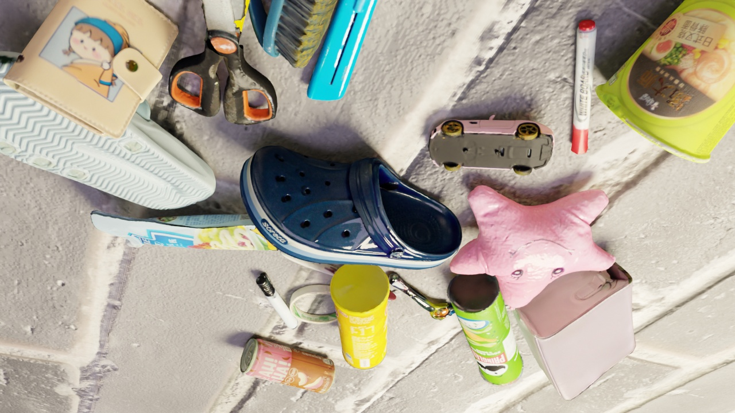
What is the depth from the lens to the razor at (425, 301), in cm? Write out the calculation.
Opposite edges: (387, 274), (454, 312)
True size across the view ~ 10.9 cm
Size in pixels = sqrt((454 - 387)**2 + (312 - 274)**2) = 77 px
Focal length ~ 530 px
Depth = focal length * true size / size in pixels = 530 * 10.9 / 77 = 75.0 cm
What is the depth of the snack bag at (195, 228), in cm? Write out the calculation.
Opposite edges: (98, 229), (260, 233)
True size across the view ~ 18.4 cm
Size in pixels = sqrt((260 - 98)**2 + (233 - 229)**2) = 162 px
Depth = focal length * true size / size in pixels = 530 * 18.4 / 162 = 60.2 cm
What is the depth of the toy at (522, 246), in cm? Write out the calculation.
Opposite edges: (450, 261), (615, 261)
True size across the view ~ 19.4 cm
Size in pixels = 615 - 450 = 165 px
Depth = focal length * true size / size in pixels = 530 * 19.4 / 165 = 62.3 cm
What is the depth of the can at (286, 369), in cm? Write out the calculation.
Opposite edges: (242, 353), (334, 378)
True size across the view ~ 15.3 cm
Size in pixels = sqrt((334 - 242)**2 + (378 - 353)**2) = 95 px
Depth = focal length * true size / size in pixels = 530 * 15.3 / 95 = 85.4 cm
